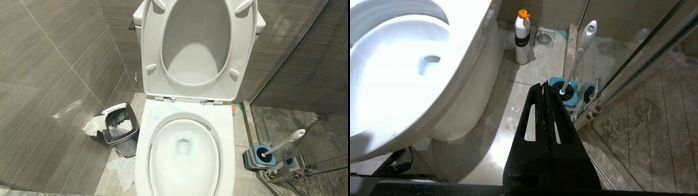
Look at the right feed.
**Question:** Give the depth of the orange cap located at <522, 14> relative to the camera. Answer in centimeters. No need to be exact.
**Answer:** 60

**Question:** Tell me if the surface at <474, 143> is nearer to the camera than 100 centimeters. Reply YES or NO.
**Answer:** YES

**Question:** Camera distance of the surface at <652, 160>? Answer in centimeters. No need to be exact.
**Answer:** 65

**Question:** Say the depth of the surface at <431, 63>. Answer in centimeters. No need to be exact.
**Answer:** 59

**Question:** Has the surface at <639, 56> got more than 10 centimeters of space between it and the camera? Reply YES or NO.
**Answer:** YES

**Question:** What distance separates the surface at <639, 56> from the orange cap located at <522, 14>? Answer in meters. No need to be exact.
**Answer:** 0.44

